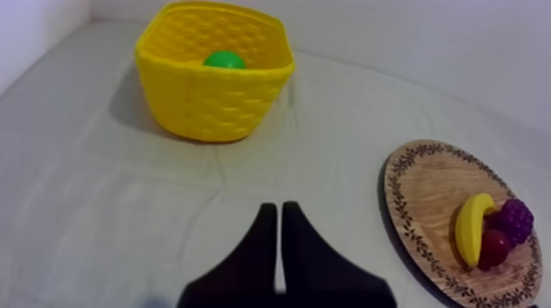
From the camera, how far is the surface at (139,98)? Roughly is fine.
17 in
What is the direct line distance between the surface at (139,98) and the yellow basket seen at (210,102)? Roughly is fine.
6 in
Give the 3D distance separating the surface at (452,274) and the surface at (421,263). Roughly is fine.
2 in
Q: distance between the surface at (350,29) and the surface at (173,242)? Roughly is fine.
22 in
